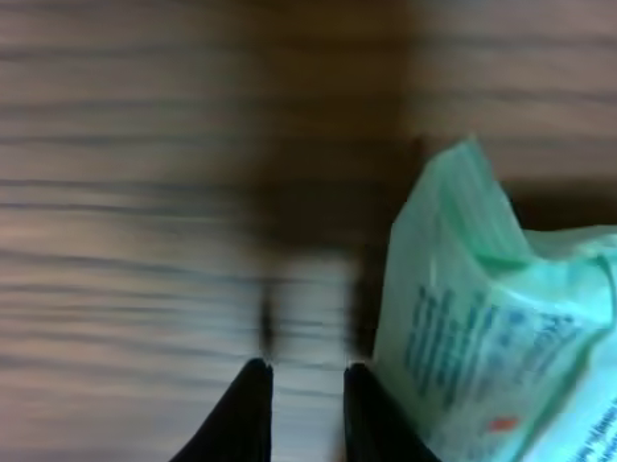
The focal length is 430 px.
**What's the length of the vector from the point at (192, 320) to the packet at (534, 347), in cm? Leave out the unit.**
7.4

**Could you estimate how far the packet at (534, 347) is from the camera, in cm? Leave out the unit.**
8.4

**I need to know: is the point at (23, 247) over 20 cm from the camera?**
no

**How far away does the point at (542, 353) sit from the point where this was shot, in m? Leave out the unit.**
0.085

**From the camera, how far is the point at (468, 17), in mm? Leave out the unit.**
71

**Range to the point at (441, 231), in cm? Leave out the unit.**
8.0

